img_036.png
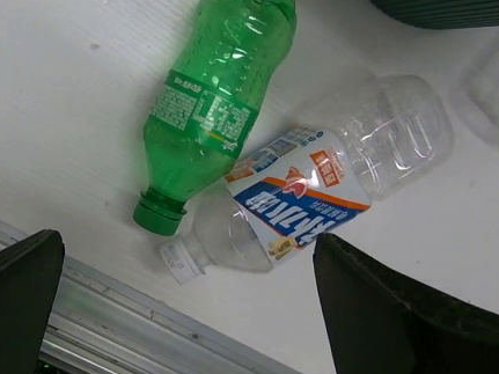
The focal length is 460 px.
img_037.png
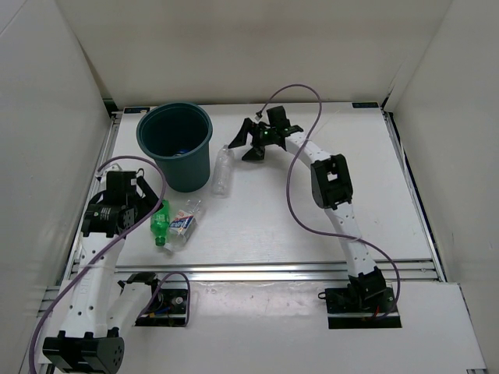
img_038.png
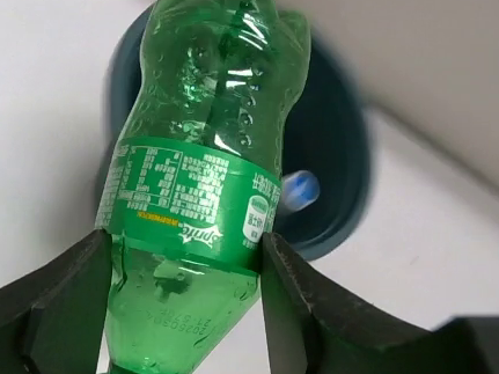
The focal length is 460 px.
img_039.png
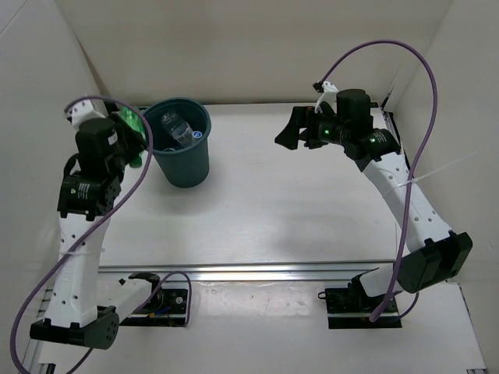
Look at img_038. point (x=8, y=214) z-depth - 0.46m.
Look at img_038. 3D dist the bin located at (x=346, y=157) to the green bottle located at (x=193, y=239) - 0.29m.
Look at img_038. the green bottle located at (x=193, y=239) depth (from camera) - 0.13m.
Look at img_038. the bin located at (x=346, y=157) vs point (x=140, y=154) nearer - Point (x=140, y=154).
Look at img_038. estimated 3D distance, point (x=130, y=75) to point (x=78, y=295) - 0.24m.
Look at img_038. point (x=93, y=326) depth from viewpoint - 0.11m.
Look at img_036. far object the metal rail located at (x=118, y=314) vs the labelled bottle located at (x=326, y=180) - The metal rail.
